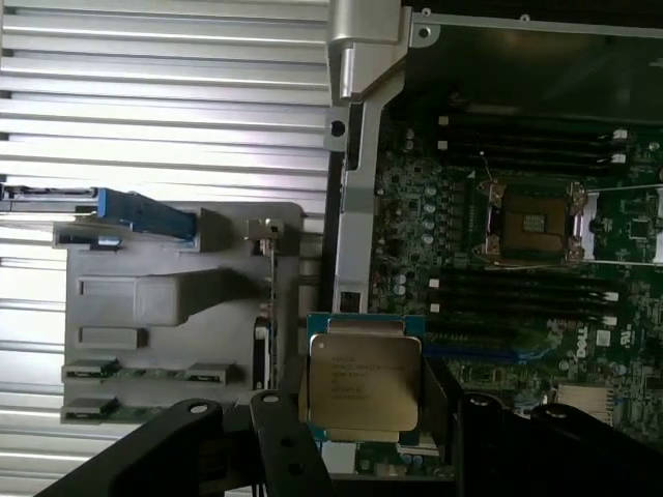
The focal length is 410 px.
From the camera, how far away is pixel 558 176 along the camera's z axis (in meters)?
0.35

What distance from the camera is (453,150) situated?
1.159 feet

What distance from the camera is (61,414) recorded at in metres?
0.35

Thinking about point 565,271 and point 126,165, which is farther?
point 126,165

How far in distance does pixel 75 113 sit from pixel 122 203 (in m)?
0.23

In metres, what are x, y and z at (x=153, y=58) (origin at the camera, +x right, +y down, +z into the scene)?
(-0.168, -0.185, 0.383)

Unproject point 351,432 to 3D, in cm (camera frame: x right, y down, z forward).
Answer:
(0.7, 6.2, 14.0)

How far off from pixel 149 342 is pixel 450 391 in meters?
0.33

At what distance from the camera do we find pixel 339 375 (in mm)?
140

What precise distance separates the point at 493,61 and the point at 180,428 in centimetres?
27.0

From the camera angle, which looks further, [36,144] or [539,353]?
[36,144]

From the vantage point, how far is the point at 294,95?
1.240ft

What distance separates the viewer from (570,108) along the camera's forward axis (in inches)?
13.21

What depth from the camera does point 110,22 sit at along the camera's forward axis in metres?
0.39

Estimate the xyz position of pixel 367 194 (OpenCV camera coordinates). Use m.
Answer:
(0.020, -0.032, 0.219)

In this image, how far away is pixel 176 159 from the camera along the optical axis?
38.2cm

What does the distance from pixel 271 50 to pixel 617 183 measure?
33.5 centimetres

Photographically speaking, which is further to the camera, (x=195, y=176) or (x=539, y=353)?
(x=195, y=176)

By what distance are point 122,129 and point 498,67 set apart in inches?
12.98

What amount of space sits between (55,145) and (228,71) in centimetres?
18.0

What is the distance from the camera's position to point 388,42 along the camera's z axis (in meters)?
0.21
